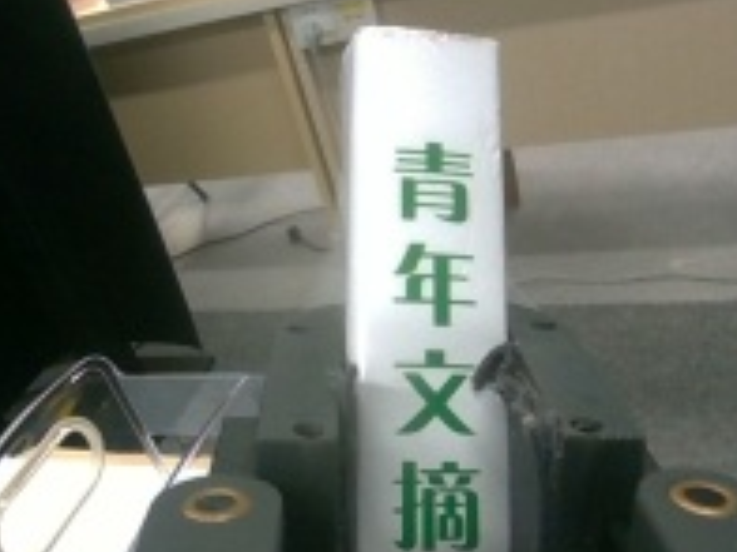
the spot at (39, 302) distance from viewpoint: 1.61m.
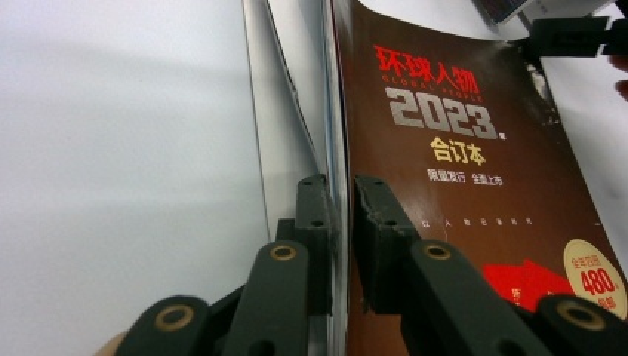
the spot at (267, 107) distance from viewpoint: 0.14m.
